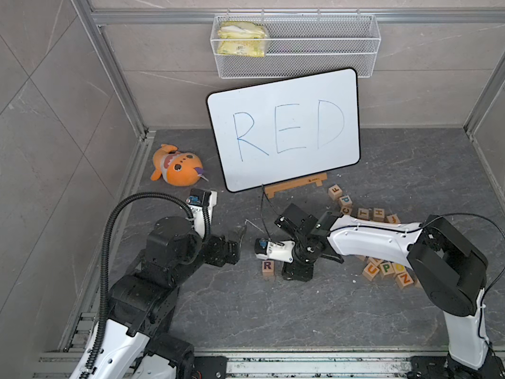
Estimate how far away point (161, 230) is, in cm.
53.2
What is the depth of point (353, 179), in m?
1.09
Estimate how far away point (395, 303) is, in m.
0.85
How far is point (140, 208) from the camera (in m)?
1.03
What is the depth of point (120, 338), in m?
0.47
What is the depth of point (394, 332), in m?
0.81
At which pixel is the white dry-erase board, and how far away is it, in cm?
(272, 132), 95.3 cm
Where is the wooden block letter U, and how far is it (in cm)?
(371, 271), 87.5 cm
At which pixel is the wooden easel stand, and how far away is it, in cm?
(319, 180), 104.0 cm
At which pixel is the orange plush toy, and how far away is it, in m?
(180, 169), 1.012 m
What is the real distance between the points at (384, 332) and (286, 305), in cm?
23.9
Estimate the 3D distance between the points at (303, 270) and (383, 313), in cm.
22.8
